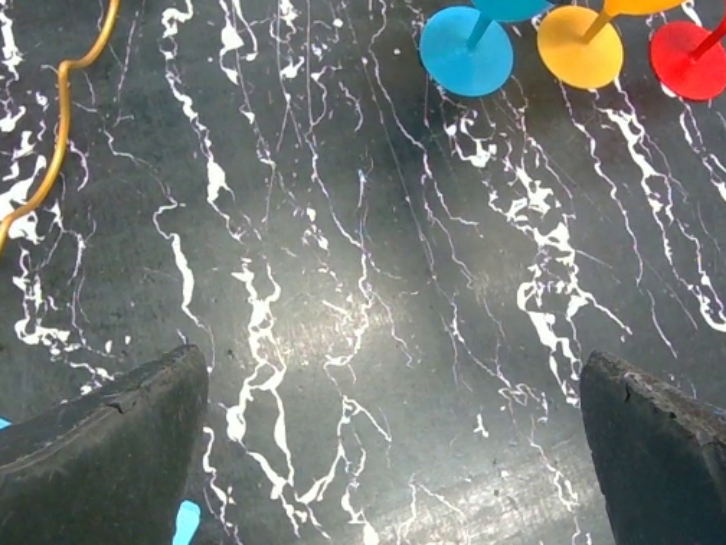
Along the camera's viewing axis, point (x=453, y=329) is 42.9 cm out.
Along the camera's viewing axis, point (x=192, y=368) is 14.1 cm out.
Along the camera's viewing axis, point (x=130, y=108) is 43.7 cm out.
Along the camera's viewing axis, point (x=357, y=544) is 38.7 cm out.
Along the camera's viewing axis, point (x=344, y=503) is 39.2 cm out.
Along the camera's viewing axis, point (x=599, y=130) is 48.4 cm out.
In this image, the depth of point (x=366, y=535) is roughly 38.9 cm.
